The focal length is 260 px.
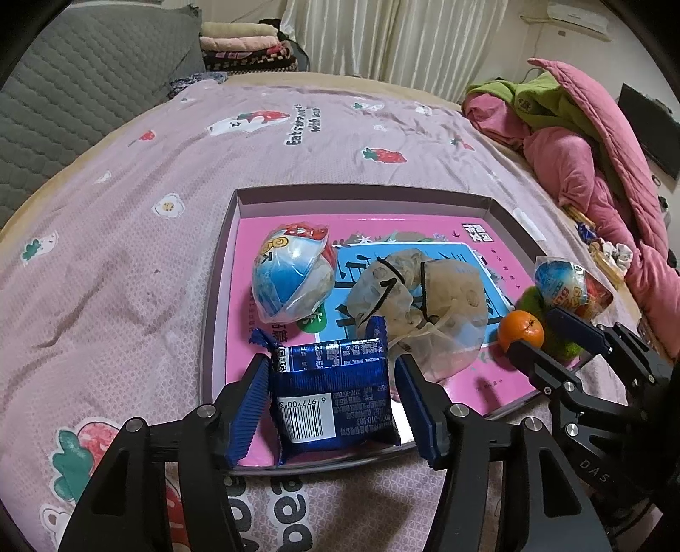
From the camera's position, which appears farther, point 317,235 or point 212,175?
point 212,175

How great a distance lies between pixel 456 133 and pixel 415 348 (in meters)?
0.649

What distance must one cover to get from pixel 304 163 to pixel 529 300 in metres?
0.312

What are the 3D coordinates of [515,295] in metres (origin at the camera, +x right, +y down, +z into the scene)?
(0.172, 0.003, 0.210)

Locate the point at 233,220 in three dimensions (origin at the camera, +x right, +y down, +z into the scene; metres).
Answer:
(-0.090, -0.063, 0.213)

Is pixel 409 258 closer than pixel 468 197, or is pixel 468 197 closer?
pixel 409 258

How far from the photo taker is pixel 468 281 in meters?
0.142

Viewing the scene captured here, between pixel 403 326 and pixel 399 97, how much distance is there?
1.023 m

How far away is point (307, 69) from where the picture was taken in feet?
5.735

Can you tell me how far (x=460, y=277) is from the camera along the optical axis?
142 millimetres

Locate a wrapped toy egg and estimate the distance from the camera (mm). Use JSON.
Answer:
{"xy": [289, 276], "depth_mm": 137}

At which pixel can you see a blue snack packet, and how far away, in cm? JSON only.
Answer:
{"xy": [335, 403], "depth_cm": 10.8}

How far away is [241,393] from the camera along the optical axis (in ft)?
0.272

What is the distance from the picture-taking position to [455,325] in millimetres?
137

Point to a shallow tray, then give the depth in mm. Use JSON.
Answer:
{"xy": [361, 192], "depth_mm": 253}

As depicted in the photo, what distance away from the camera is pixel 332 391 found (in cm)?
10.8

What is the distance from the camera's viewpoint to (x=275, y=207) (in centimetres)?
24.2

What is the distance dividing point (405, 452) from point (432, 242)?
19.8 cm

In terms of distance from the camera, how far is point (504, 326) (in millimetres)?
161

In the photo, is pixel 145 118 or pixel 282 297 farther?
pixel 145 118
